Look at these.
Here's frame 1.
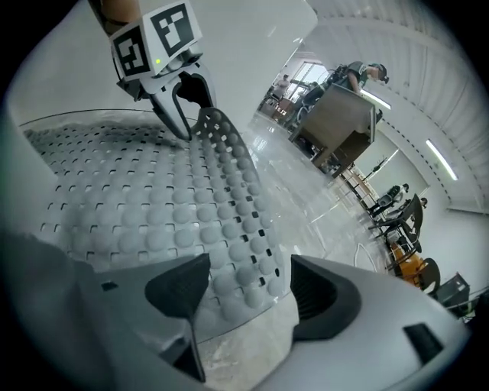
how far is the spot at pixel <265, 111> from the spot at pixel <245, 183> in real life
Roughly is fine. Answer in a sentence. Taking depth into account, the spot at pixel <245, 183> and the spot at pixel <265, 111> are 3.77 metres apart.
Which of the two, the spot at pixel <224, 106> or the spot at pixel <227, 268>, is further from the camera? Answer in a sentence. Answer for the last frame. Of the spot at pixel <224, 106> and the spot at pixel <227, 268>, the one with the larger depth is the spot at pixel <224, 106>.
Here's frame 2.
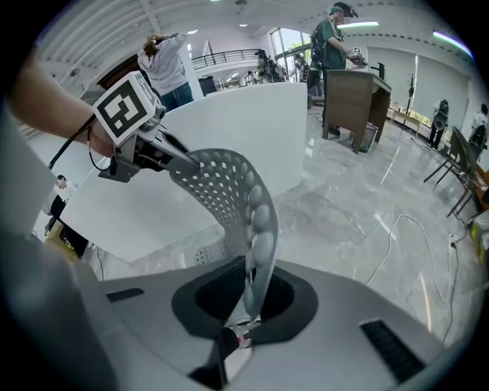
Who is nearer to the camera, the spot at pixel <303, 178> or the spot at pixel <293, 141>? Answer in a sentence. Between the spot at pixel <303, 178> and the spot at pixel <293, 141>, the lens is nearest to the spot at pixel <293, 141>.
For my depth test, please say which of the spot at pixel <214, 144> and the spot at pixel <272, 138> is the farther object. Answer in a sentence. Checking the spot at pixel <214, 144> against the spot at pixel <272, 138>, the farther from the camera turns out to be the spot at pixel <272, 138>.
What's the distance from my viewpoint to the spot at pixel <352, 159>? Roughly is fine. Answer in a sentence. From the viewpoint of this photo, the spot at pixel <352, 159> is 0.79 metres away.
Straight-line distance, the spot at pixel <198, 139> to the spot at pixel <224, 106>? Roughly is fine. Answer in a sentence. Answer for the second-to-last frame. The distance of the spot at pixel <198, 139> from the spot at pixel <224, 106> is about 0.21 metres.
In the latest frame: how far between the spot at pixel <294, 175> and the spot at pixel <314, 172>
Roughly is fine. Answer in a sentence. Taking depth into account, the spot at pixel <294, 175> and the spot at pixel <314, 172> are 0.25 metres apart.
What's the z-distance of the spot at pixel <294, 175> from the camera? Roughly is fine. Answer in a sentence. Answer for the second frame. The camera sees the spot at pixel <294, 175> at a depth of 0.66 metres.
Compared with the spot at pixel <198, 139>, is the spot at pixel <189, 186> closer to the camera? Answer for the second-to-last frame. yes
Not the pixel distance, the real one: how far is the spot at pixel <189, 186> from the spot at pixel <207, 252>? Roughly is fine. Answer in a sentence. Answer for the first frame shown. A string stretched from the spot at pixel <189, 186> to the spot at pixel <207, 252> would measure 0.09 metres.
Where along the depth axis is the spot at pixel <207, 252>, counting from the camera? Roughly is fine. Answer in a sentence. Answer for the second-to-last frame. Measured from the camera, the spot at pixel <207, 252> is 0.11 metres away.
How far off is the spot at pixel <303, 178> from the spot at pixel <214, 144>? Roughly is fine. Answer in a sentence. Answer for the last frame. The distance from the spot at pixel <214, 144> to the spot at pixel <303, 178> is 0.65 metres.
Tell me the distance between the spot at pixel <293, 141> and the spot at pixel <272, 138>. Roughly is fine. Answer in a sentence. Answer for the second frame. The estimated distance from the spot at pixel <272, 138> to the spot at pixel <293, 141> is 0.13 metres.
